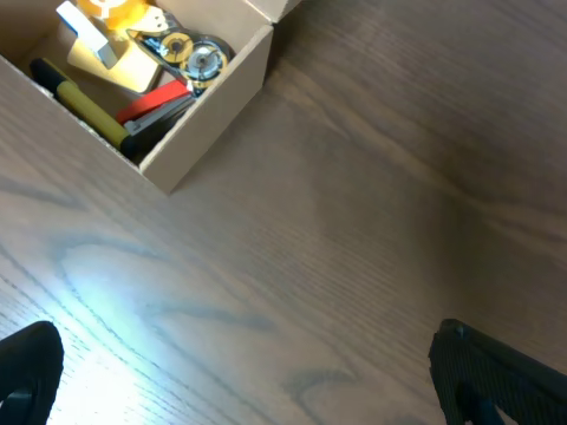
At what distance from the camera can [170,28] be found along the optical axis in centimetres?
33.1

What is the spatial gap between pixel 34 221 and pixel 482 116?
41.9 cm

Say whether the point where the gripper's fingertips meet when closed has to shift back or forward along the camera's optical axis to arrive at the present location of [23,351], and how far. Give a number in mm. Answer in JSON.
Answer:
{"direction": "back", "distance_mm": 20}

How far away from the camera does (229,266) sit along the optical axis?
1.085 ft

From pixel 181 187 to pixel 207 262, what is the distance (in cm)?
7.1

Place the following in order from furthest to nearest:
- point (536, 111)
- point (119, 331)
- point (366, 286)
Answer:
point (536, 111)
point (366, 286)
point (119, 331)

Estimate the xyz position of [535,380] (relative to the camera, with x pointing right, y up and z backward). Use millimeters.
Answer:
(43, -29, -70)

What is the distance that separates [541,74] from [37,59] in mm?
466

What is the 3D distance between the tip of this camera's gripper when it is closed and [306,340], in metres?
0.252

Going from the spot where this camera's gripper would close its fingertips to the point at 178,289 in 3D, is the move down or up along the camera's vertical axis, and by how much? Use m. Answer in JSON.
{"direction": "down", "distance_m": 0.032}

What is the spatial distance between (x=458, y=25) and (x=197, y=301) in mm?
360

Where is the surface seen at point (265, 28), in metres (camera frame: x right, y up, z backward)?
(-0.013, 0.122, -0.254)

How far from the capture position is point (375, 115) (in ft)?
1.198

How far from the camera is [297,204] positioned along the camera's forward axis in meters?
0.345

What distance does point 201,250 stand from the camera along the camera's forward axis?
0.329 metres

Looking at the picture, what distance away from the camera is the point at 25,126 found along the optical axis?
319mm

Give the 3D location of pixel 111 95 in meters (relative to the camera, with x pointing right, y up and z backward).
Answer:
(-0.154, 0.106, -0.329)

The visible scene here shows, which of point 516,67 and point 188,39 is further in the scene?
point 516,67

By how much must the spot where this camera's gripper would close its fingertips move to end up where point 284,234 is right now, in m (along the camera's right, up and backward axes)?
(0.010, 0.015, -0.246)

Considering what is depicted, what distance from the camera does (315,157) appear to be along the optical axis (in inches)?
13.88

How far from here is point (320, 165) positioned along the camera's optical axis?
0.352 m

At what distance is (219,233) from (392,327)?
0.172 metres

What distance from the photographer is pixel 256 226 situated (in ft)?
1.109

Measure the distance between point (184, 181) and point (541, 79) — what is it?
13.88 inches

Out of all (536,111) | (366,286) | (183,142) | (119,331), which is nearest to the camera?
(183,142)

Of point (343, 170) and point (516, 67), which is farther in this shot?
point (516, 67)
